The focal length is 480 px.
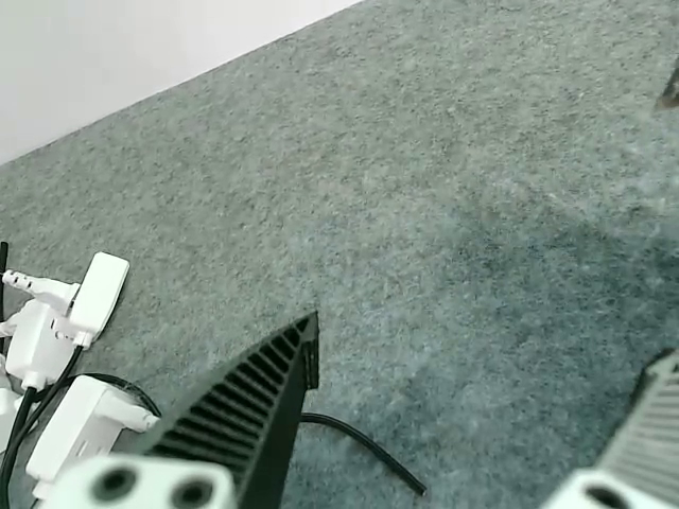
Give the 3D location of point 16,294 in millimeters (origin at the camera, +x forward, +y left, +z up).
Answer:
(344, 231, -28)

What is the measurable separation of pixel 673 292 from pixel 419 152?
0.487 ft

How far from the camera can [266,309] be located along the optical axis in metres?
0.260

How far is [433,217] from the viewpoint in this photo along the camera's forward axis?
0.257 metres

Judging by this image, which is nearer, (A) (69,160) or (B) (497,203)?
(B) (497,203)

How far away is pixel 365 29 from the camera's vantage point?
1.257 ft

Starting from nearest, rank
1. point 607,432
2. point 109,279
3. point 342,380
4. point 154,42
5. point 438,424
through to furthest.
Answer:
point 607,432, point 438,424, point 342,380, point 109,279, point 154,42

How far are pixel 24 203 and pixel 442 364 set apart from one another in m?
0.385

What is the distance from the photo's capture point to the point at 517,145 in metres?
0.265

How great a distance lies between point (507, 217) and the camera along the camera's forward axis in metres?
0.241

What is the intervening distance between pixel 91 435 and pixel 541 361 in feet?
0.687

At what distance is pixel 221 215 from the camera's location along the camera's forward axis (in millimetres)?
317

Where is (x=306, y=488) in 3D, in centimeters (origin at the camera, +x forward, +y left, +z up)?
(20.1, 1.4, -9.8)

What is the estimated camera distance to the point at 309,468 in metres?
0.205

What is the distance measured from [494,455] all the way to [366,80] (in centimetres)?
26.2

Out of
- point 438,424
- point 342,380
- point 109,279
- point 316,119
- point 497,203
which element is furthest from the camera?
point 316,119

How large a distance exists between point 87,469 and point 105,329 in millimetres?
246

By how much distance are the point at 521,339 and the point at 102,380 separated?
21.7 centimetres

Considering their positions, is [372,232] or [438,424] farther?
[372,232]

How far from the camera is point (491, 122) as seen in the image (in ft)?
0.923

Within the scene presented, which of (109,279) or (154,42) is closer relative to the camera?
(109,279)

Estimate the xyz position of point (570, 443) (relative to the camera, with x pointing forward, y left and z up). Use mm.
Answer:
(179, -86, -70)

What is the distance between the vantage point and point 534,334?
0.672 feet
